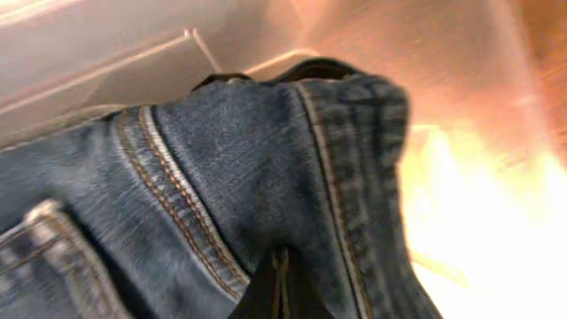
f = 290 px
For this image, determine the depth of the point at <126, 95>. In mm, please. approx. 201 mm
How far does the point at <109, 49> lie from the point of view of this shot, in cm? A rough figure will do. approx. 20 cm
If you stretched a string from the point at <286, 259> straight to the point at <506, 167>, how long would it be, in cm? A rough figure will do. approx. 25 cm
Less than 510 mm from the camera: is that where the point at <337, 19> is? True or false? true
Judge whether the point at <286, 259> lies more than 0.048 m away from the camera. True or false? true
